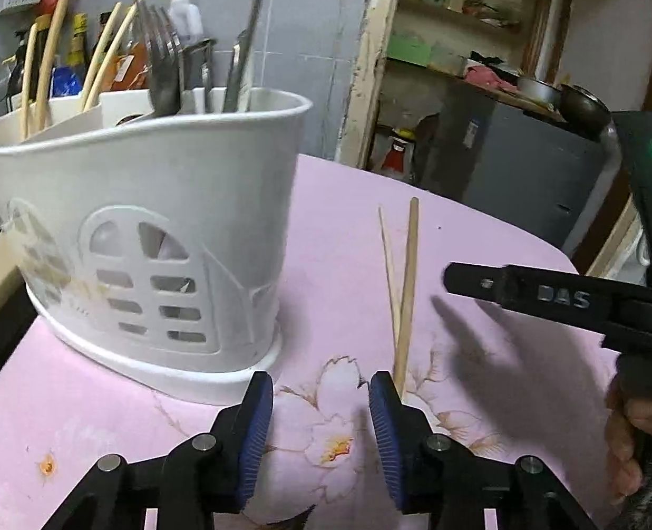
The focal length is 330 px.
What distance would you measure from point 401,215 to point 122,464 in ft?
0.91

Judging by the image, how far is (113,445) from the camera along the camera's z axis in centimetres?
10.6

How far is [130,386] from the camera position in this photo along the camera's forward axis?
13.1 cm

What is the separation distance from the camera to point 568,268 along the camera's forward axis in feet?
0.99

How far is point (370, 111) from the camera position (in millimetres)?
558

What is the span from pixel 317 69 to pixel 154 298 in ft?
1.76

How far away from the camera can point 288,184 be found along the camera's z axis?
0.301ft

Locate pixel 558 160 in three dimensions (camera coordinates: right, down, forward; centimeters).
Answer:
(73.6, -35.3, 79.4)

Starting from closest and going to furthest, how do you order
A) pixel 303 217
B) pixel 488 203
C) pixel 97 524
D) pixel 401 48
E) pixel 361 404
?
pixel 97 524 → pixel 361 404 → pixel 303 217 → pixel 488 203 → pixel 401 48

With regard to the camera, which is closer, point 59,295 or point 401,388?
point 59,295

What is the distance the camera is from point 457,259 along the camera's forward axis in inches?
9.96

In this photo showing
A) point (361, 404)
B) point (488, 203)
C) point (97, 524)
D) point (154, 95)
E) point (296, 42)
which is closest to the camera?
point (97, 524)

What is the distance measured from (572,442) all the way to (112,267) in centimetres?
25.1

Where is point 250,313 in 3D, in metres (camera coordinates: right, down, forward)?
(-0.027, 0.017, 0.112)

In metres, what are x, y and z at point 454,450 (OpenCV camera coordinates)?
(0.032, 0.044, 0.065)

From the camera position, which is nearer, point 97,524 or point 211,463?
point 97,524

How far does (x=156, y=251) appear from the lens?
8.6 centimetres

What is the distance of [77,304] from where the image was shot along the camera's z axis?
103mm

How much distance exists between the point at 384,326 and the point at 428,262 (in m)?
0.08

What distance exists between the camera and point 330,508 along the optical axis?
4.09 inches

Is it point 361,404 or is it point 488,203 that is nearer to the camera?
point 361,404

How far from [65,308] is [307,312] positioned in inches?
5.19

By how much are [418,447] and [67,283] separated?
133 mm
